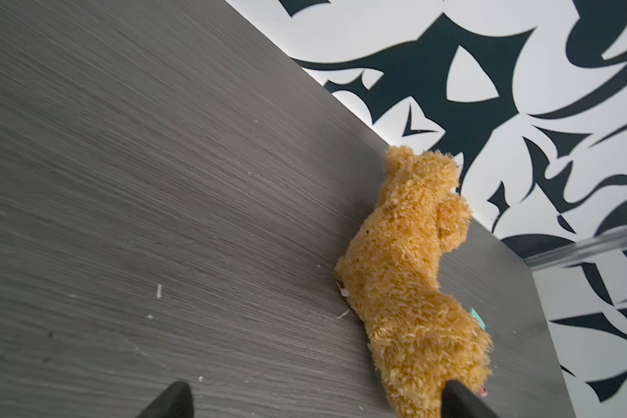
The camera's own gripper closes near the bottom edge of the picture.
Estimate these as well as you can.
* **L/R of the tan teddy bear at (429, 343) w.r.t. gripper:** right
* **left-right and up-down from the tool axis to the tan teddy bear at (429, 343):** right 7 centimeters, then down 5 centimeters
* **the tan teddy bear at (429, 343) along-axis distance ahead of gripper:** 7 centimeters
